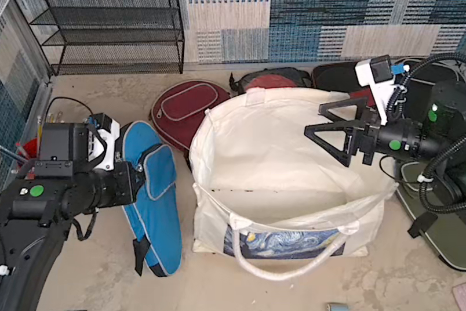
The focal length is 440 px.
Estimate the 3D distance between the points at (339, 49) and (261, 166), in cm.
46.2
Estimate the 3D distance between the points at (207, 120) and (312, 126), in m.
0.203
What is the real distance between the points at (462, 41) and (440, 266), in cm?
65.2
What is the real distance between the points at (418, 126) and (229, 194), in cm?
48.6
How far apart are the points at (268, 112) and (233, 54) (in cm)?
42.6
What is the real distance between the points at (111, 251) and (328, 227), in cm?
47.4
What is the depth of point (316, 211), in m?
0.746
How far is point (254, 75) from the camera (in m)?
1.179
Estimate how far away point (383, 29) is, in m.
1.193
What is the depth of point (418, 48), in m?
1.247
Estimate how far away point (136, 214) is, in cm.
74.9
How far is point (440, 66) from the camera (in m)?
1.165
